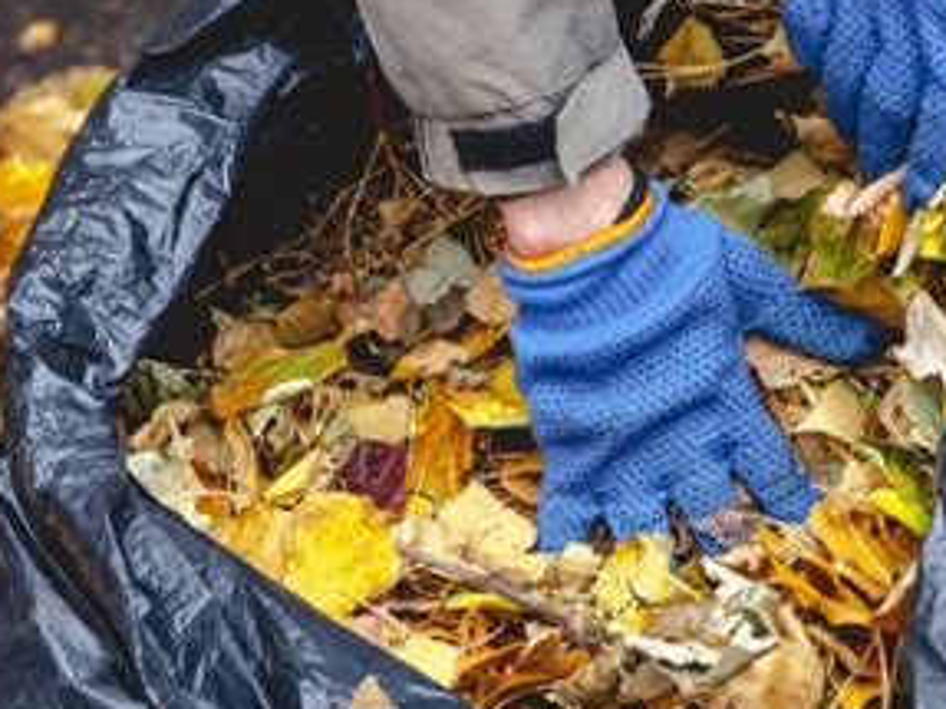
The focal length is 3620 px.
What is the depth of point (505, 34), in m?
1.610
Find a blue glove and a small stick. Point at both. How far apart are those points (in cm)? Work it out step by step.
Blue glove: at (664, 374), depth ≈ 168.3 cm
Small stick: at (515, 595), depth ≈ 167.5 cm
Offset across the image ≈ 12.3 cm
Depth offset = 168.3 - 167.5 = 0.8 cm
Total distance = √(offset across the image² + depth offset²) = √(12.3² + 0.8²) = 12.3 cm
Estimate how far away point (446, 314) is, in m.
1.828
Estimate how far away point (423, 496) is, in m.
1.764
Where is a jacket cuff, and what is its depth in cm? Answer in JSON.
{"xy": [538, 136], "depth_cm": 164.2}
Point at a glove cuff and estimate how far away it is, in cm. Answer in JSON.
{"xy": [611, 275], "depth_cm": 167.3}
